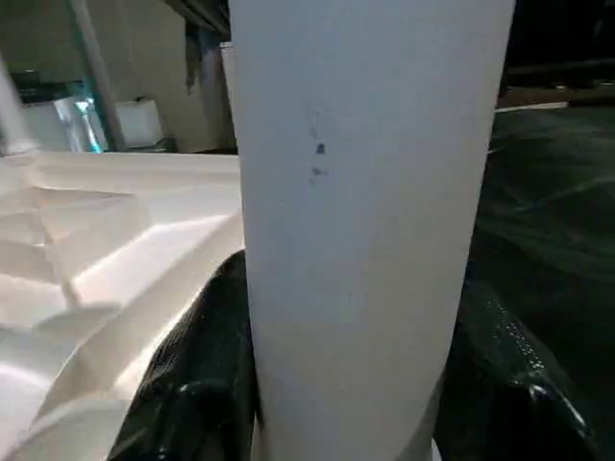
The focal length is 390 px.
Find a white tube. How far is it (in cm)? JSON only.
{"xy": [366, 96], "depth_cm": 4.5}
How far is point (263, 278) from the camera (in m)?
0.062
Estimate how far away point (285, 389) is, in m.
0.067
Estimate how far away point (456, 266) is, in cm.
6.0
